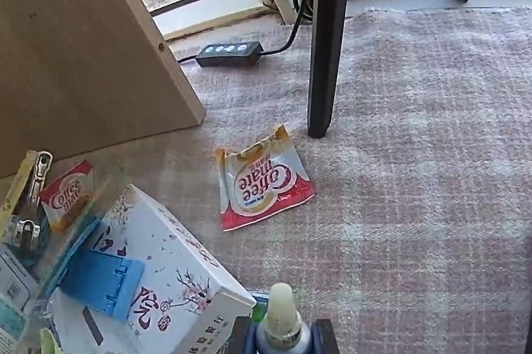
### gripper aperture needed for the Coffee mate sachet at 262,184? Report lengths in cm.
About 5.6 centimeters across.

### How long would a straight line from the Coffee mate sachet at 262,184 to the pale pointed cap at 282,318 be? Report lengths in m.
~0.152 meters

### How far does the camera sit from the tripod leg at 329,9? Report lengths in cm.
I'd say 18.4 centimeters.

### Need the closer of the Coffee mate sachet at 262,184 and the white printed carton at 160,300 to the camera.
The white printed carton.

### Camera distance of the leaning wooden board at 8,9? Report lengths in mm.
Roughly 195 millimeters.

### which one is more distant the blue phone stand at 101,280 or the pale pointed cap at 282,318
I'd go with the blue phone stand.

